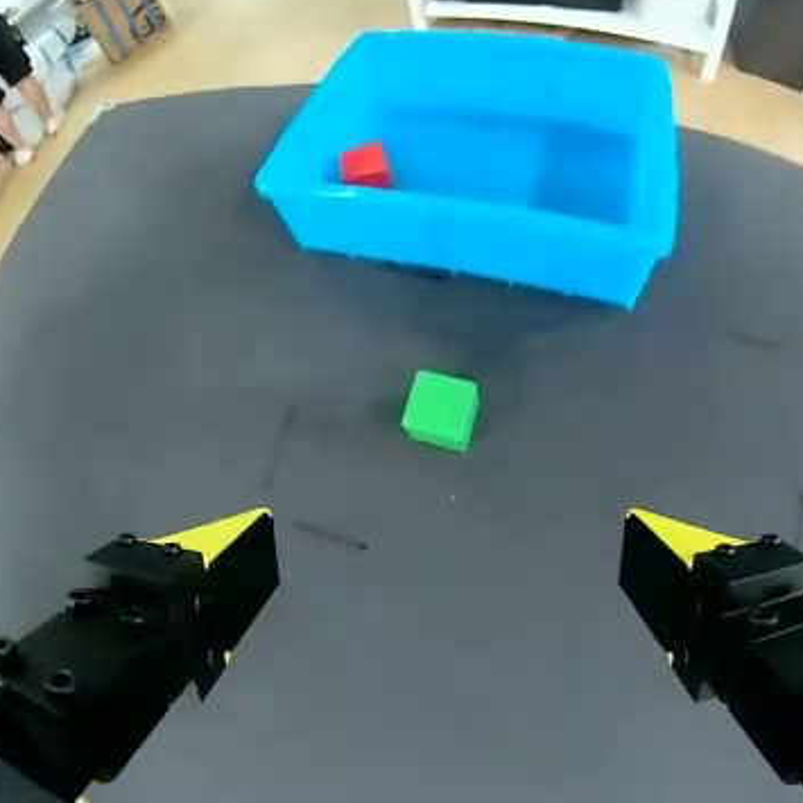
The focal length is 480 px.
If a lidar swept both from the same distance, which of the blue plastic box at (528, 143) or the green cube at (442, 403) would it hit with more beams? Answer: the blue plastic box
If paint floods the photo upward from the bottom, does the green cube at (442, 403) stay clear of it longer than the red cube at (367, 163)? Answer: no
